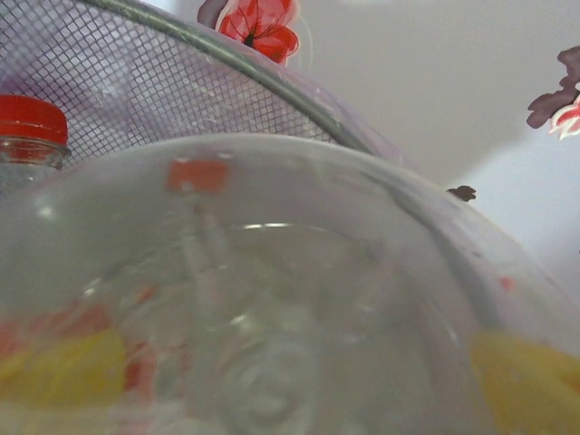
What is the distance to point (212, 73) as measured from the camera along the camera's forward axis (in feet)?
0.565

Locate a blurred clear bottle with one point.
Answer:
(264, 300)

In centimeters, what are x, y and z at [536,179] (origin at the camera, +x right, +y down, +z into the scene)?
(25.0, -3.8, 35.9)

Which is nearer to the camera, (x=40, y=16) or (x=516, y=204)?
(x=40, y=16)

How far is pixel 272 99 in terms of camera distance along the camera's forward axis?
7.07 inches

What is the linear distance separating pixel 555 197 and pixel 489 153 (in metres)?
0.092

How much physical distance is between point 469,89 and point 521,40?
5.0cm

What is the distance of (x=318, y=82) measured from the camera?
13.02 inches

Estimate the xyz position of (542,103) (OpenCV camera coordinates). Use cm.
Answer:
(22.5, -10.1, 31.4)

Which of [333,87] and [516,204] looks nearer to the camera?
[333,87]

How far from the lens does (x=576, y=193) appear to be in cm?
36.2

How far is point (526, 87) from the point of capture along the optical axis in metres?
0.308

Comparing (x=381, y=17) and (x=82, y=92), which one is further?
(x=381, y=17)

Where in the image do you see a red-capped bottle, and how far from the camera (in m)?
(32,122), 0.154 m

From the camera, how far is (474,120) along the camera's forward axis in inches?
13.04

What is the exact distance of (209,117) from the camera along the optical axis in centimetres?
18.6

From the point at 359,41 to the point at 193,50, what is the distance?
0.189 m

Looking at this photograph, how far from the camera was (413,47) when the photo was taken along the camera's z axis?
30.1 cm

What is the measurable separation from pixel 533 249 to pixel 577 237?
4.4 cm
